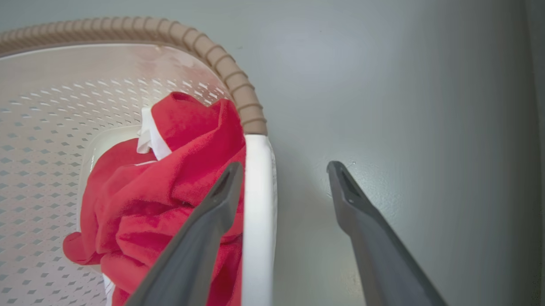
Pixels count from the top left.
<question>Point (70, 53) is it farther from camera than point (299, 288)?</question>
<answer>no</answer>
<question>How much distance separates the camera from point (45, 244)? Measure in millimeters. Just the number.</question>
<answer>212</answer>
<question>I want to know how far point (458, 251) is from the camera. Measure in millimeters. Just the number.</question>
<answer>171</answer>
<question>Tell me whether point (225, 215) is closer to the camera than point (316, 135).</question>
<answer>yes</answer>
